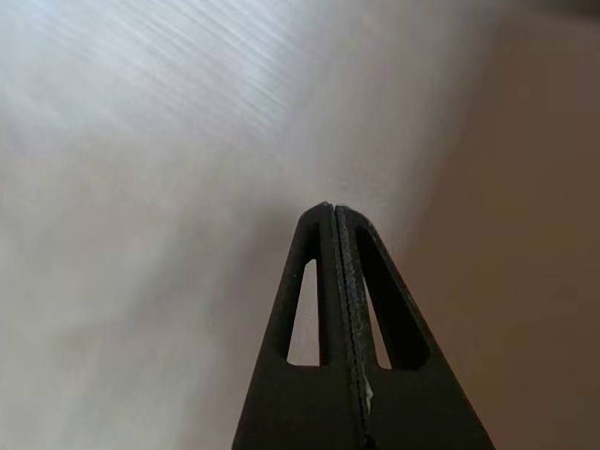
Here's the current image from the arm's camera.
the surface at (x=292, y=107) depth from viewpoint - 14.1 cm
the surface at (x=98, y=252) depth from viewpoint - 13.5 cm
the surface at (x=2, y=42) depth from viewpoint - 10.4 cm
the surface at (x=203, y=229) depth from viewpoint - 14.7 cm
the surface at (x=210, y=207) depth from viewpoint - 14.4 cm
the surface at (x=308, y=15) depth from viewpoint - 13.0 cm
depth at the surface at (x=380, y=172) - 16.6 cm
